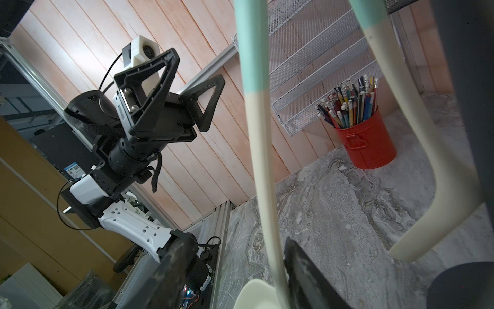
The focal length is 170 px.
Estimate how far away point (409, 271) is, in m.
0.24
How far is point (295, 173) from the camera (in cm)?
57.8
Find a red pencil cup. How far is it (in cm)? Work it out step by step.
Position in the image: (366, 139)
Edge pixels: (359, 123), (382, 166)
Size in pixels = √((382 − 359)² + (166 − 123)²) = 49 px
True size ≈ 11.0 cm
Distance from the camera = focal length × true size / size in pixels = 170 × 11.0 / 49 = 38.2 cm
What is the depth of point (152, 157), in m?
0.25
